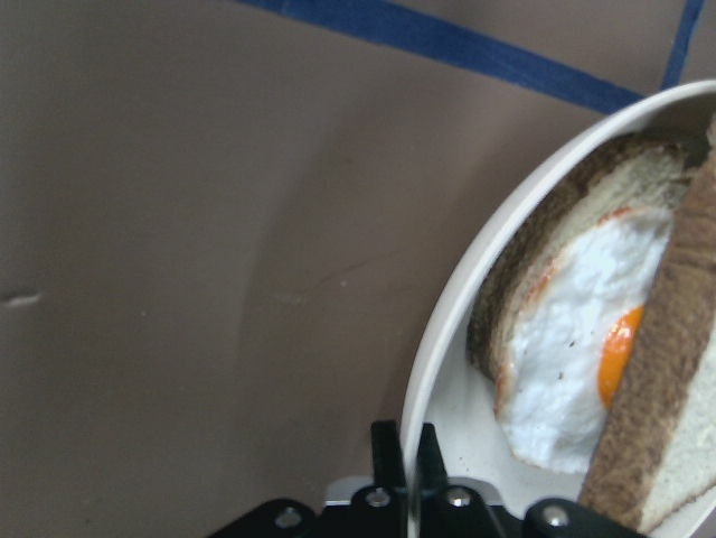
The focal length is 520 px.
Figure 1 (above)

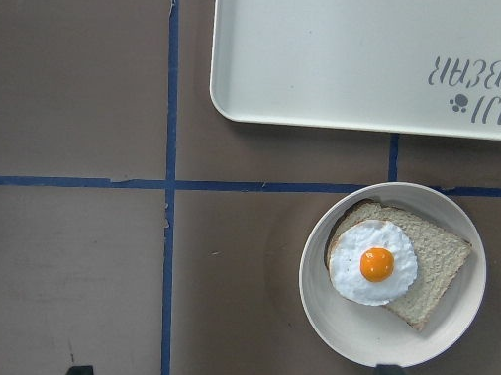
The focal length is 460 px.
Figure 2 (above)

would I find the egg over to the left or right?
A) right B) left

A) right

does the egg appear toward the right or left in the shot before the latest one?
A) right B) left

A) right

